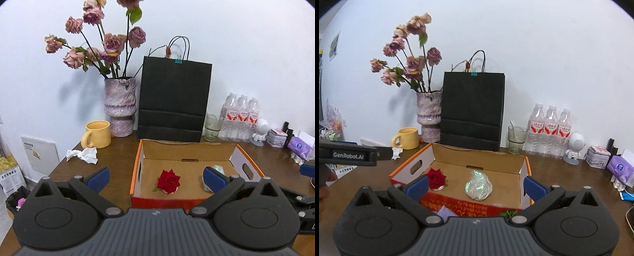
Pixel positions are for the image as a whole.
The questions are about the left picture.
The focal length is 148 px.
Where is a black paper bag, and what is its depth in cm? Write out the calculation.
Location: (173, 98)
Edges: (140, 96), (207, 103)
Apparent size = √((207 − 140)² + (103 − 96)²) = 67 px
True size ≈ 25.3 cm
Depth = focal length × true size ÷ apparent size = 148 × 25.3 ÷ 67 = 55.9 cm
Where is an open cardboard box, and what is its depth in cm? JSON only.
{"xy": [189, 149], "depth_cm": 46.8}
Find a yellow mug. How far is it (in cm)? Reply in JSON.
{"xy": [98, 134], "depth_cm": 49.7}
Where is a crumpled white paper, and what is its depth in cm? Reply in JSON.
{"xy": [84, 154], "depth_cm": 44.4}
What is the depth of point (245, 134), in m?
0.639
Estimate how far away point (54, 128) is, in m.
0.752
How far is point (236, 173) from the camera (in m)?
0.423
